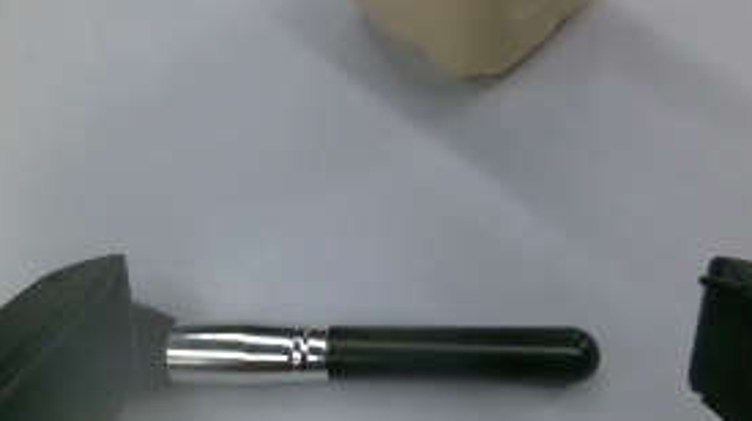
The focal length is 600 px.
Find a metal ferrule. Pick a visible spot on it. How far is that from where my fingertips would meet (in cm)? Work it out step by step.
Where the fingertips would meet: pixel (404, 271), depth ≈ 11.2 cm
Metal ferrule: pixel (236, 354), depth ≈ 18.3 cm
Forward = object depth - fingertip depth = 18.3 - 11.2 = 7.1 cm
Right of the fingertips ≈ -4.6 cm
Down from the fingertips ≈ 3.0 cm
Straight-line distance = √(forward² + right² + down²) = √(7.1² + (-4.6)² + 3.0²) = 9.0 cm
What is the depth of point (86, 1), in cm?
28.5
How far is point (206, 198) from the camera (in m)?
0.23
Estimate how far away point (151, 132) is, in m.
0.24
